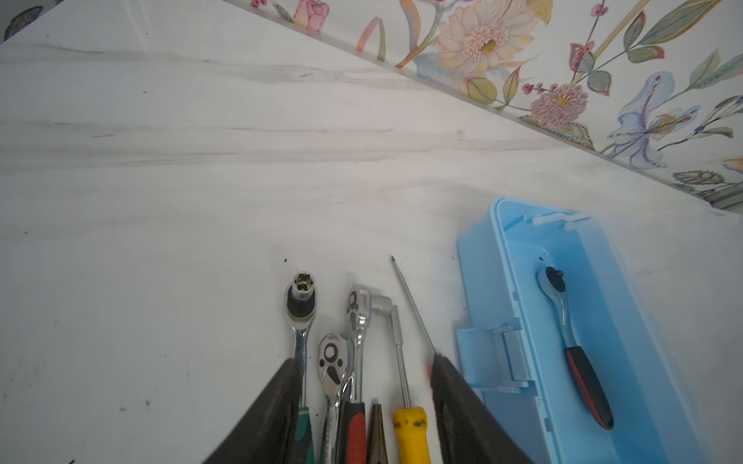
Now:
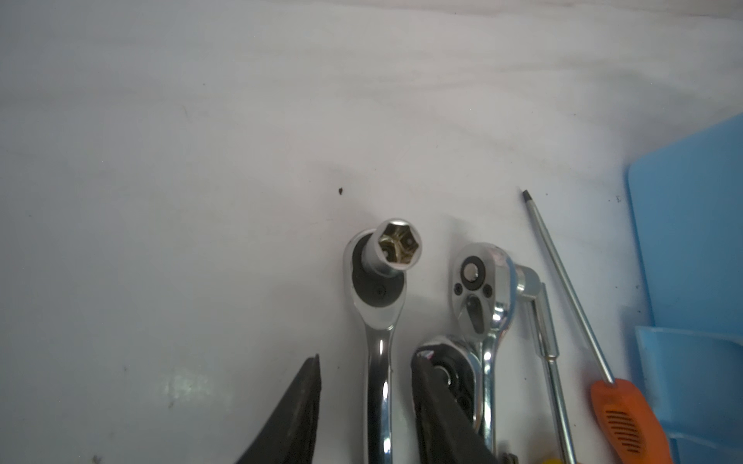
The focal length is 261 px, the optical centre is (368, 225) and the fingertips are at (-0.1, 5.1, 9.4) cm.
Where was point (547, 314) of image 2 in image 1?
[397, 321]
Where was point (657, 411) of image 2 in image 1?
[466, 377]
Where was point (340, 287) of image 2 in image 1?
[282, 312]
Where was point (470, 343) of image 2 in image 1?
[351, 338]
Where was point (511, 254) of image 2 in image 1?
[378, 290]
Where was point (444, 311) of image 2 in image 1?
[341, 324]
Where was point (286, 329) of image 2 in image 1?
[253, 336]
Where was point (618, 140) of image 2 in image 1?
[454, 225]
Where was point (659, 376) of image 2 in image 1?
[467, 356]
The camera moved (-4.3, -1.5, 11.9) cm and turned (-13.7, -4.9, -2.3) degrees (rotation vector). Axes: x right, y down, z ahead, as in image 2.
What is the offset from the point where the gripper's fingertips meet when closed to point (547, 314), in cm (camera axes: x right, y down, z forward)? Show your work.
In image 1: (397, 321)
Lens distortion: small
With the camera's turn undone = (397, 321) rotated by (13.7, 4.9, 2.3) degrees = (415, 257)
Shift in x = 415 - 547 = -132 px
Pixels from centre = 415 - 368 = 47 px
Depth = (focal length × move right - pixels from centre × move ahead) / shift = (261 × (-4.3) - 47 × 11.9) / (-132) = (-1122.3 - 559.3) / (-132) = -1681.6 / (-132) = 12.7 cm
Right of the camera ≈ 8.8 cm
Down from the camera ≈ 4.1 cm
Offset = (right, down, depth) - fingertips = (8.8, 4.1, 12.7) - (-0.1, 5.1, 9.4) = (8.9, -1.0, 3.3) cm
Between the fingers? no
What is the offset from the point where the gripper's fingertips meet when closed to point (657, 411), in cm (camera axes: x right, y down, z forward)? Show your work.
In image 1: (466, 377)
Lens distortion: small
With the camera's turn undone = (466, 377) rotated by (13.7, 4.9, 2.3) degrees = (476, 310)
Shift in x = 476 - 657 = -181 px
Pixels from centre = 476 - 368 = 108 px
Depth = (focal length × move right - pixels from centre × move ahead) / shift = (261 × (-4.3) - 108 × 11.9) / (-181) = (-1122.3 - 1285.2) / (-181) = -2407.5 / (-181) = 13.3 cm
Right of the camera ≈ 14.8 cm
Down from the camera ≈ 8.9 cm
Offset = (right, down, depth) - fingertips = (14.8, 8.9, 13.3) - (-0.1, 5.1, 9.4) = (14.9, 3.8, 3.9) cm
Between the fingers? no
